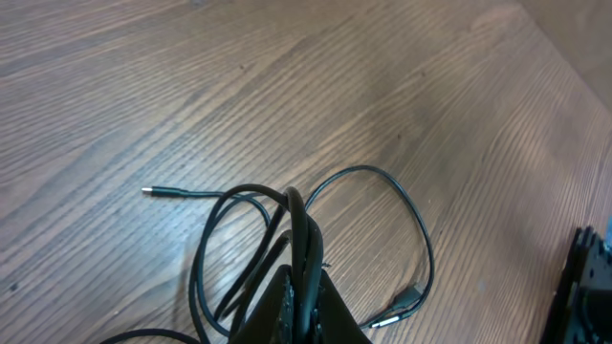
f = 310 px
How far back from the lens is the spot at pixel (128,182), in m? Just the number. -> 0.261
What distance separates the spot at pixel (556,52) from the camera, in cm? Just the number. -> 69.9
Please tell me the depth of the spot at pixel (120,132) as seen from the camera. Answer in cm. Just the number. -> 27.1
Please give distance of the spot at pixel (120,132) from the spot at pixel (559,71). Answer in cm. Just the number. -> 84.7
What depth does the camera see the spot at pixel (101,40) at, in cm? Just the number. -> 29.1
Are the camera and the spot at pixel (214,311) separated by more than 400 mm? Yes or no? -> No.
